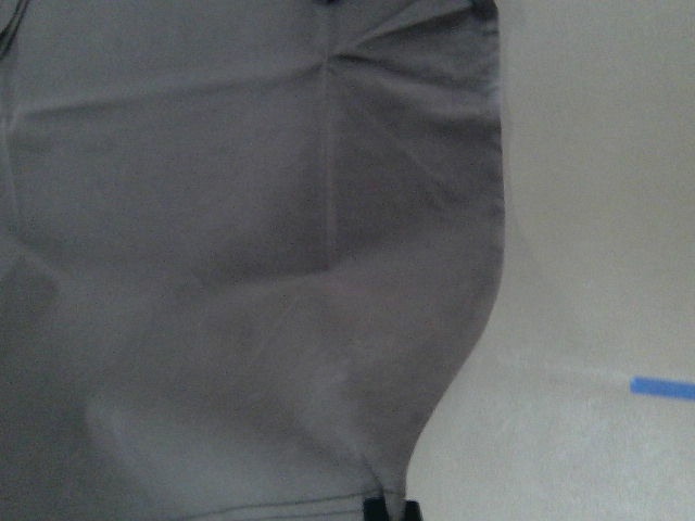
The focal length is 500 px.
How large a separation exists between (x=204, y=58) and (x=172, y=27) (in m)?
0.03

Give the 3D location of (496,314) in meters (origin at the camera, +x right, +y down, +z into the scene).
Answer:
(0.092, 0.034, 0.312)

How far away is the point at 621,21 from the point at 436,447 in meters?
0.28

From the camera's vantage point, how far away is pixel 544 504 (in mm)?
316

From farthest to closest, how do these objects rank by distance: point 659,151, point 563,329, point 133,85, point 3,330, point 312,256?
point 3,330 > point 133,85 > point 312,256 > point 563,329 > point 659,151

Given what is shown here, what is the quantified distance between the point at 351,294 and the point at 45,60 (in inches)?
11.89

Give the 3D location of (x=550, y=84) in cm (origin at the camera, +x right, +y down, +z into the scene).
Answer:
(11.6, -10.1, 28.8)

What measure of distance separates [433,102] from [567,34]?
8.2 centimetres

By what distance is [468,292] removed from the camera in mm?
316

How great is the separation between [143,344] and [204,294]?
0.06 m

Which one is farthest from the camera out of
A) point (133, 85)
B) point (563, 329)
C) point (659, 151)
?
point (133, 85)

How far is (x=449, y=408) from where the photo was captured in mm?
327

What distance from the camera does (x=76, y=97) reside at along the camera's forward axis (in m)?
0.38

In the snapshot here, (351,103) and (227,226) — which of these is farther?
(227,226)

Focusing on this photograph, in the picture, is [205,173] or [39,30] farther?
[39,30]

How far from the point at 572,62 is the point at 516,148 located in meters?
0.06

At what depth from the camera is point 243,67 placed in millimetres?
339

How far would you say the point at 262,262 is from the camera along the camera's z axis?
0.35 m

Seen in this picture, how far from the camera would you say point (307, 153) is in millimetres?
334

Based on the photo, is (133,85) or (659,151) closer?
(659,151)

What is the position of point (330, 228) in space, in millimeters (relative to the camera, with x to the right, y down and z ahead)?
(-12, -20, 334)

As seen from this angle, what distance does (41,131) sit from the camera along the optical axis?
15.62 inches

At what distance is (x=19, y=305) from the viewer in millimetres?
420
